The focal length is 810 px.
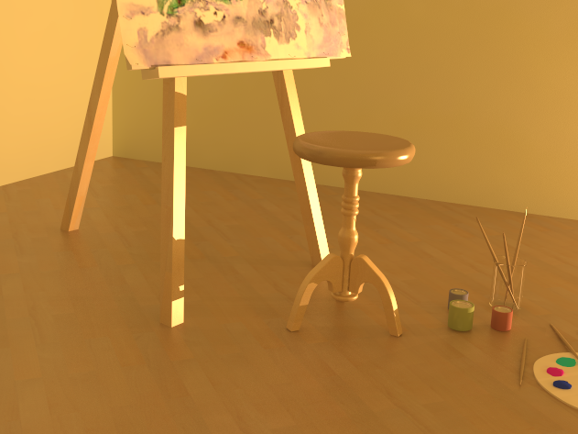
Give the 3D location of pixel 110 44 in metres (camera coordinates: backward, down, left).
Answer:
(-2.86, -0.61, 0.63)

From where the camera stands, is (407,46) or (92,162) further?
(407,46)

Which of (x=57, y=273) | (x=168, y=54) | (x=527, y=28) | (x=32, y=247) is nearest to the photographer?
(x=168, y=54)

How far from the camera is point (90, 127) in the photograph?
3.02m

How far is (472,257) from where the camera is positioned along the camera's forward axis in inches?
123

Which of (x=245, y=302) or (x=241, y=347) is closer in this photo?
(x=241, y=347)

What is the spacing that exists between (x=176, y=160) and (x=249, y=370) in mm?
649

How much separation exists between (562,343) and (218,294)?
1.06 metres

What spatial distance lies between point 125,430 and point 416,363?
808 millimetres

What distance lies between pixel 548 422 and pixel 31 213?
2341 mm

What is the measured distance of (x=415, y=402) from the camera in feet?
6.52

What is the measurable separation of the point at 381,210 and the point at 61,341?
189cm

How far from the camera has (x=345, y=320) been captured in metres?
2.46

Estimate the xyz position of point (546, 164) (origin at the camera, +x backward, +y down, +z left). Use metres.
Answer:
(-3.74, -0.24, -1.18)

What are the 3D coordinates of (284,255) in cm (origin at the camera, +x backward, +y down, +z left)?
(-304, 14, 2)

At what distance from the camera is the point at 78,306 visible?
2.48m

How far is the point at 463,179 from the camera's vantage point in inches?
154

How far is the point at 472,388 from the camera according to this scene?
2.07m

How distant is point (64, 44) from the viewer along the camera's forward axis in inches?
164

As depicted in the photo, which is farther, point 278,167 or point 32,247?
point 278,167

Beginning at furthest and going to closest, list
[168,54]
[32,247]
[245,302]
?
[32,247] → [245,302] → [168,54]

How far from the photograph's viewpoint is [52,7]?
403 cm

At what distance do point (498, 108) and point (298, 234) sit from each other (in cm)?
119
